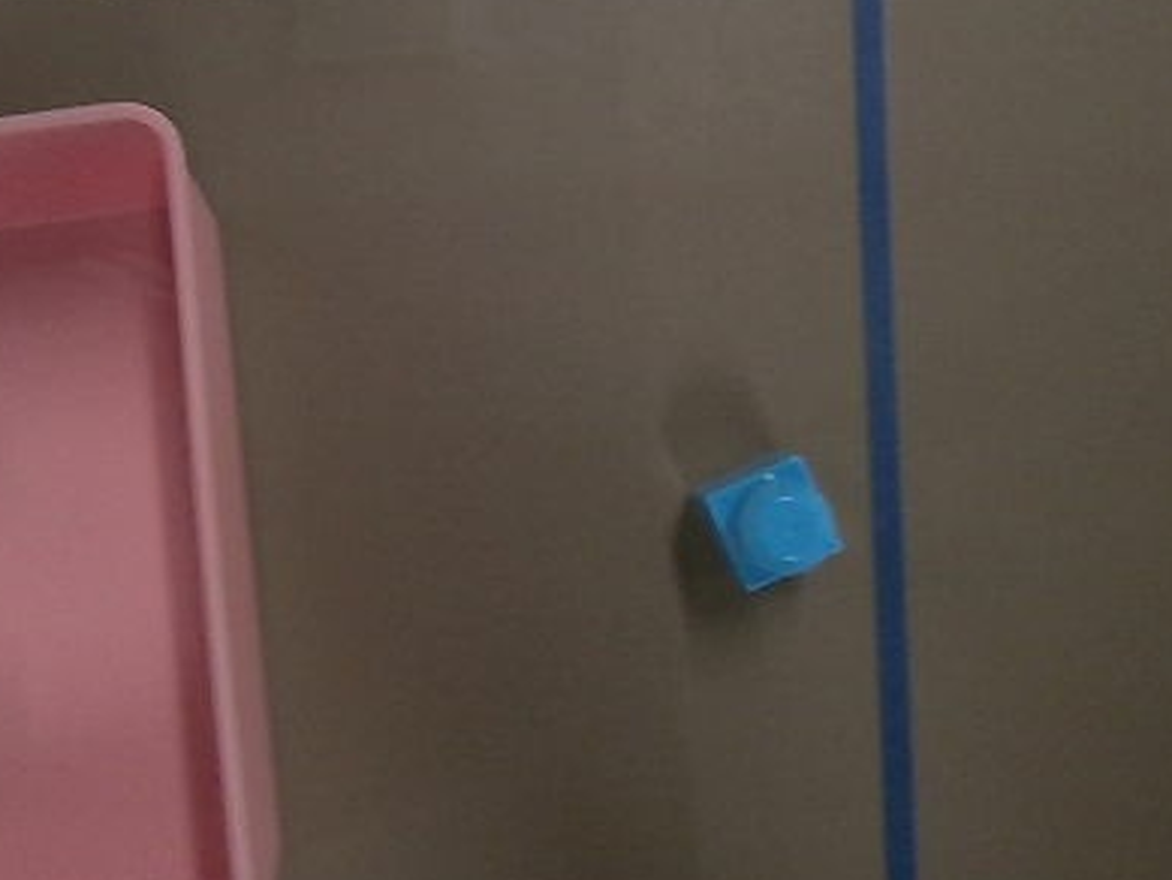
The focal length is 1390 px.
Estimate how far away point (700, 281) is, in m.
0.457
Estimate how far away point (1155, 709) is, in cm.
44.3
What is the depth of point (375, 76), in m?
0.464
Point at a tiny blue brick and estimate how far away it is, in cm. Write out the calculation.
Position in the image: (769, 513)
Opposite edges: (747, 467), (797, 573)
Apparent span = √((797 − 747)² + (573 − 467)²) = 117 px
Real span ≈ 3.4 cm
Distance = focal length × real span / apparent span = 1390 × 3.4 / 117 = 40.4 cm
